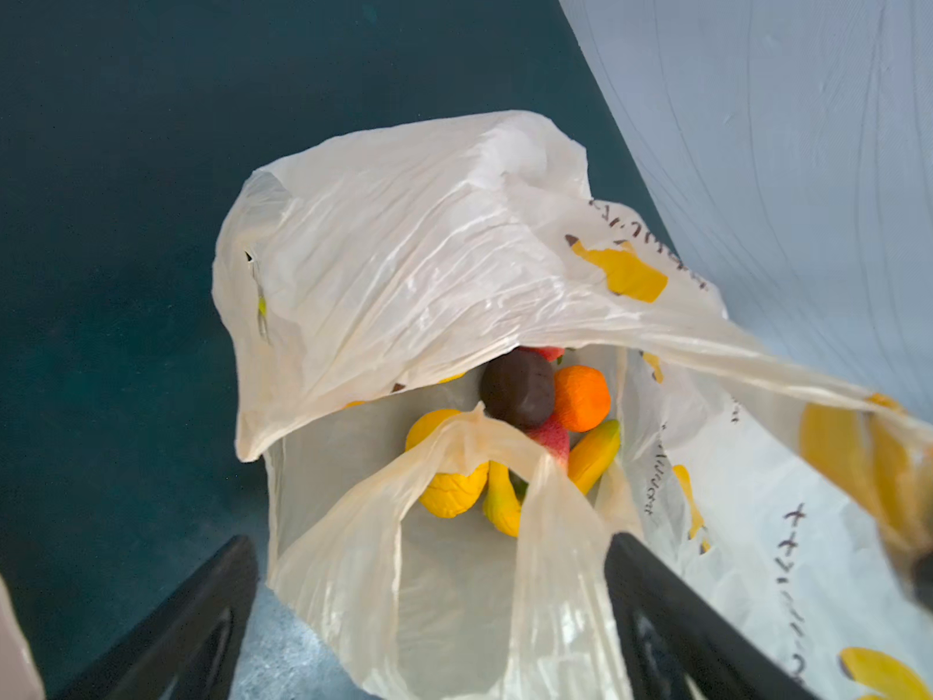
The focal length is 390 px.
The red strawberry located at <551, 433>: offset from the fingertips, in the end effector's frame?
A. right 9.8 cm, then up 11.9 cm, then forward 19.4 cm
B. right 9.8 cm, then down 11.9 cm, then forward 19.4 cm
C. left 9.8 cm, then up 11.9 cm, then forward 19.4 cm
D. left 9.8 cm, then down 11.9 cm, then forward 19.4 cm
B. right 9.8 cm, then down 11.9 cm, then forward 19.4 cm
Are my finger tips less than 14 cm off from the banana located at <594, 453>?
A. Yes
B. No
B. No
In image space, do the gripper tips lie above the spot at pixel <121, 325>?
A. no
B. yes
A. no
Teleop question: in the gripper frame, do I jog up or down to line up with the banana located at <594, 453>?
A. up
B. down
B. down
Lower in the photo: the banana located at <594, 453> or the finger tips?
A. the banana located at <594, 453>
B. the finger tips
B. the finger tips
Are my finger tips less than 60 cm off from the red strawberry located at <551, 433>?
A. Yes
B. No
A. Yes
